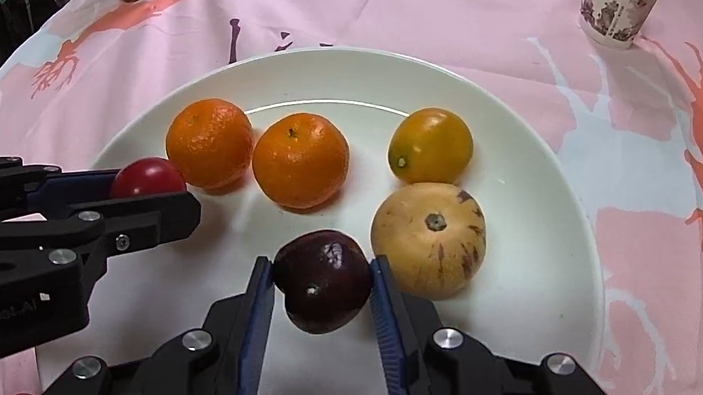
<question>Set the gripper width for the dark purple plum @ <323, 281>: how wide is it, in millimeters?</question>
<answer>27 millimeters</answer>
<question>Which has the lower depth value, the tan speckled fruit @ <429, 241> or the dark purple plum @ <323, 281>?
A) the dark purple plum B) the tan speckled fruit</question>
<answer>A</answer>
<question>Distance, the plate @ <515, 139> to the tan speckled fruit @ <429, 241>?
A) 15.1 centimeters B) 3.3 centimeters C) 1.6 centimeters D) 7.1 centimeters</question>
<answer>D</answer>
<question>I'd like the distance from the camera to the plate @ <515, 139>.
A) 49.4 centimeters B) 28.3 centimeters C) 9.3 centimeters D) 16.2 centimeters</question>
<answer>D</answer>
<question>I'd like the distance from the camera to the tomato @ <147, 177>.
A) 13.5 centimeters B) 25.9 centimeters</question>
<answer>A</answer>
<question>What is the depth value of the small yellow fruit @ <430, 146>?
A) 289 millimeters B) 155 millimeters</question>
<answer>B</answer>
